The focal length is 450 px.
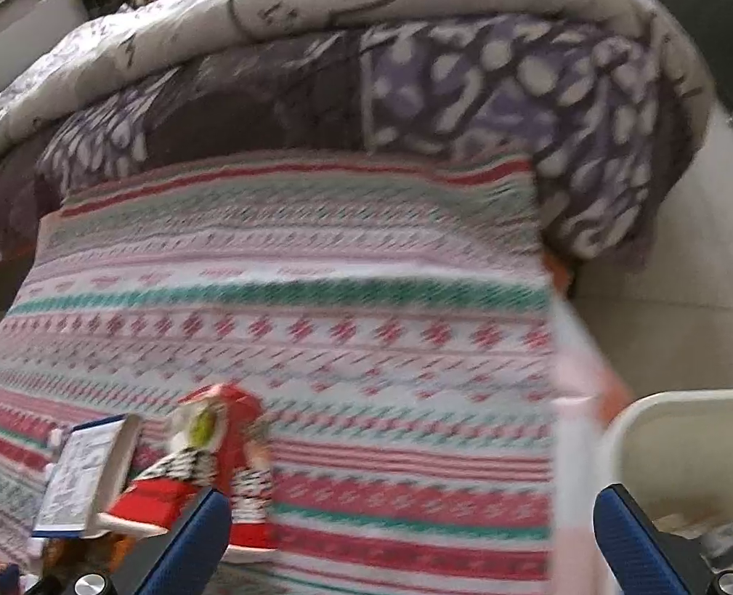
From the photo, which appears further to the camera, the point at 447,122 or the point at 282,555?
the point at 447,122

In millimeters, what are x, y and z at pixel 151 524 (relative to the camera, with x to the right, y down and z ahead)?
(-99, 95, 163)

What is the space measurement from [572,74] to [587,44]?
44 mm

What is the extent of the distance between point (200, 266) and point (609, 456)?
318 millimetres

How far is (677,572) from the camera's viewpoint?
0.186 ft

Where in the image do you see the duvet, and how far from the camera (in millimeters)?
(452, 83), 363 millimeters

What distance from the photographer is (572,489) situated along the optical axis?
187 mm

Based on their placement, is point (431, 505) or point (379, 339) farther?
point (379, 339)

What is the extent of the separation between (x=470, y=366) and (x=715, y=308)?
1.697 feet

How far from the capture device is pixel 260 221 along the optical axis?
0.369 metres

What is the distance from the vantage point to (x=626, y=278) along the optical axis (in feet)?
1.880

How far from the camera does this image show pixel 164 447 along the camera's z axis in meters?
0.258

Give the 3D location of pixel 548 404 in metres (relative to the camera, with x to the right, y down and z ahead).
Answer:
(0.096, 0.055, 0.218)

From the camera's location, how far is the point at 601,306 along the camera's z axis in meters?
0.553

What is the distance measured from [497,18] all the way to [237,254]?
12.67 inches

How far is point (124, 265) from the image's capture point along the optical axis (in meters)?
0.382

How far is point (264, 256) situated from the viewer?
33.7 centimetres

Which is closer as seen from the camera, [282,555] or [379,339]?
[282,555]
